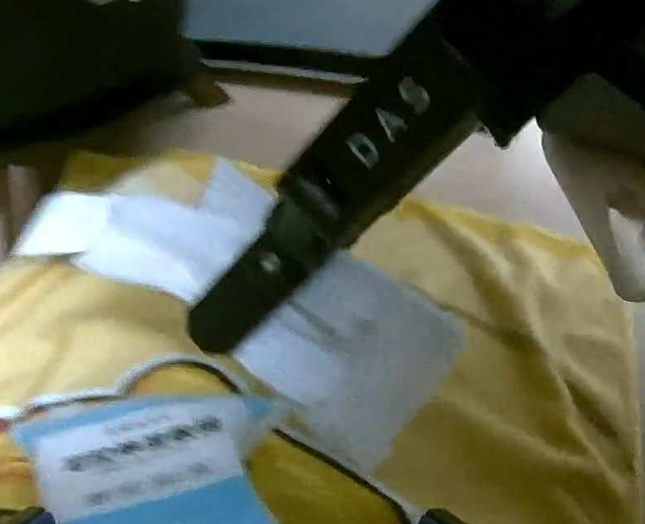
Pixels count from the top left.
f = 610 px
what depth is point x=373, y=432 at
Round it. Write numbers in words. twenty-two centimetres
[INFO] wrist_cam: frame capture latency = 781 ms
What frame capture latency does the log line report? The log line reports a frame capture latency of 781 ms.
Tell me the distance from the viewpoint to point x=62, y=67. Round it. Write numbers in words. twenty-seven centimetres
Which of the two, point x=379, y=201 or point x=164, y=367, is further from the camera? point x=164, y=367
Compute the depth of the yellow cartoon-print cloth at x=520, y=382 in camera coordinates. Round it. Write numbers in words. twenty-four centimetres
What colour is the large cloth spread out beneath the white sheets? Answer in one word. Yellow
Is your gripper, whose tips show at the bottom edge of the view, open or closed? My gripper is open, with its two tips well apart.
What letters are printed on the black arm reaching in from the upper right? The letters DAS
